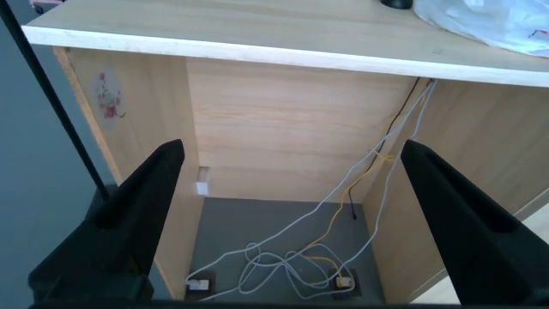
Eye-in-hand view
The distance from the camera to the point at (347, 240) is 122.0 cm.
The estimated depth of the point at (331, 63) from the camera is 29.8 cm.
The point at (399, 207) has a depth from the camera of 102.6 cm.
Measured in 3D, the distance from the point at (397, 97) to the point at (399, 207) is 38.4 cm.
